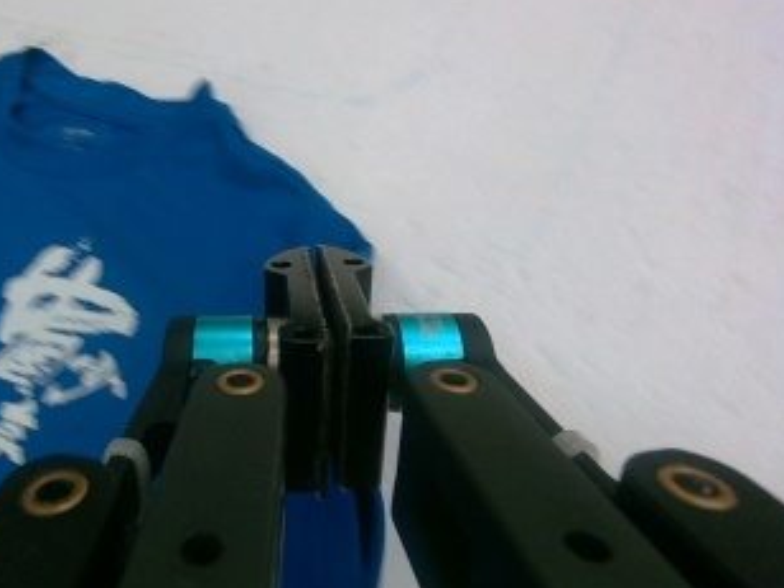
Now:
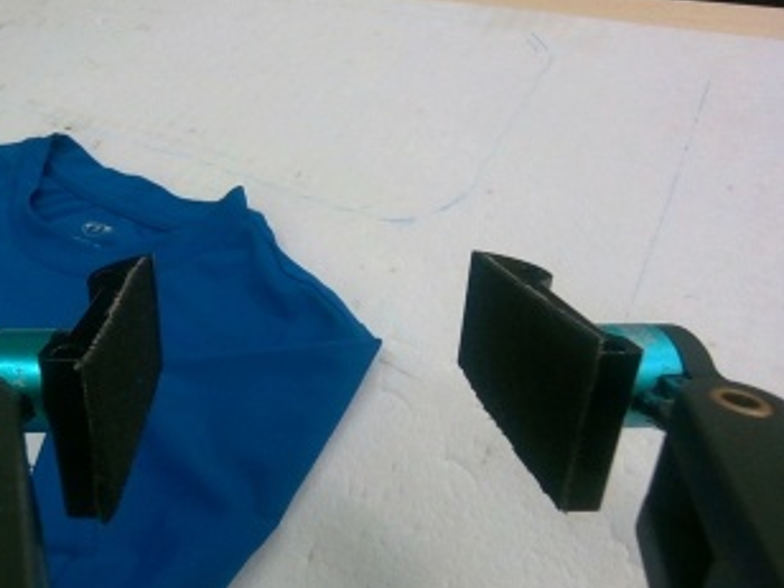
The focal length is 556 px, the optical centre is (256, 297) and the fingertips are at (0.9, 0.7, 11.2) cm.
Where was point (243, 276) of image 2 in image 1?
[214, 164]
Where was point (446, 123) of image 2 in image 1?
[405, 4]
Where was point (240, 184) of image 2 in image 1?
[208, 80]
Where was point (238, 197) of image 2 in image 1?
[205, 93]
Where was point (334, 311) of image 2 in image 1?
[302, 188]
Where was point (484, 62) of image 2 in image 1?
out of view
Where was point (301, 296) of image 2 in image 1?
[270, 176]
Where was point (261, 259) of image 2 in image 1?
[231, 148]
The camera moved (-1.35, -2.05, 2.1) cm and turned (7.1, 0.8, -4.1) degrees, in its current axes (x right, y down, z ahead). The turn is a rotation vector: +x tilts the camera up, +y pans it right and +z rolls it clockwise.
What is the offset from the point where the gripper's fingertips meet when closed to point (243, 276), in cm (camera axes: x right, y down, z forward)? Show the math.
Match in image 1: (214, 164)
Lens distortion: small
Corrected for the turn = (214, 164) rotated by (-7.1, -0.8, 4.1) degrees = (214, 232)
Shift in y = 232 - 276 = -44 px
Pixels from centre = 232 - 297 = -65 px
Depth = (focal length * move down - pixels from centre * move ahead) / shift = (556 * (-2.05) - (-65) * 2.1) / (-44) = (-1139.8 - (-136.5)) / (-44) = -1003.3 / (-44) = 22.8 cm
Right of the camera = (x - centre x) * depth / focal length = (243 - 256) * 22.8 / 556 = -0.5 cm
Down from the camera = (y - centre y) * depth / focal length = (276 - 297) * 22.8 / 556 = -0.9 cm
From the fingertips = (right, down, depth) - fingertips = (-0.5, -0.9, 22.8) - (0.9, 0.7, 11.2) = (-1.4, -1.6, 11.6) cm
Between the fingers? no
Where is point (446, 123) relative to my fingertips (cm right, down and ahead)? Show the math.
Match in image 1: (405, 4)
Lens distortion: small
Corrected for the turn = (405, 4) rotated by (-7.1, -0.8, 4.1) degrees = (406, 98)
Shift in x = 406 - 446 = -40 px
Pixels from centre = 406 - 256 = 150 px
Depth = (focal length * move right - pixels from centre * move ahead) / shift = (556 * (-1.35) - 150 * 2.1) / (-40) = (-750.6 - 315) / (-40) = -1065.6 / (-40) = 26.6 cm
Right of the camera = (x - centre x) * depth / focal length = (446 - 256) * 26.6 / 556 = 9.1 cm
Down from the camera = (y - centre y) * depth / focal length = (123 - 297) * 26.6 / 556 = -8.3 cm
From the fingertips = (right, down, depth) - fingertips = (9.1, -8.3, 26.6) - (0.9, 0.7, 11.2) = (8.2, -9.0, 15.4) cm
Between the fingers? no
